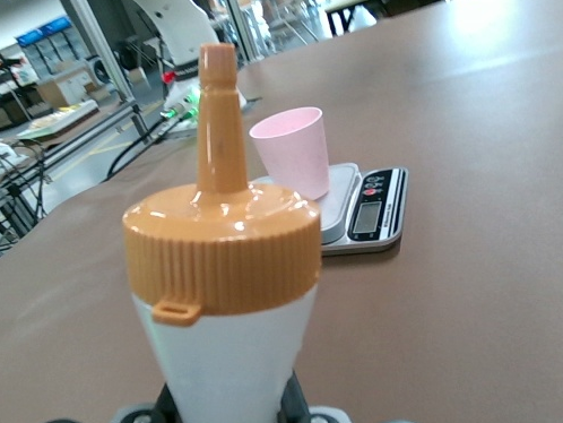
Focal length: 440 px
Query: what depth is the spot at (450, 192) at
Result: About 467 mm
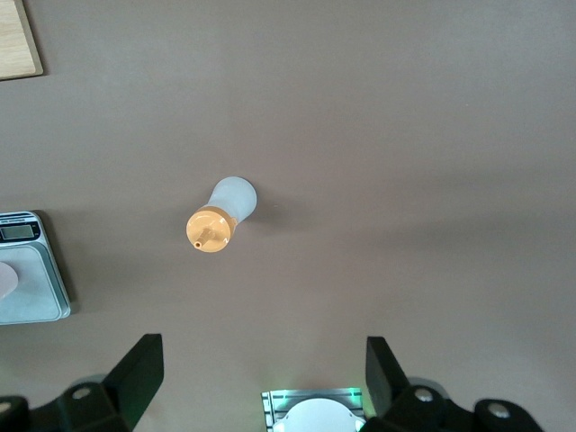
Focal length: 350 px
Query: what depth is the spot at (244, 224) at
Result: About 575 mm
